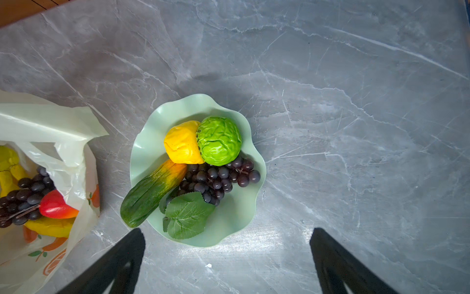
Input: Gripper shoves the yellow fruit located at column 180, row 142 sideways, camera view: which way does it go, left or right?
Output: Left.
Input: If this photo were cut into a left photo and a right photo, which one, right or left, would the plastic bag located at column 48, row 132 mostly fit into?
Output: Left.
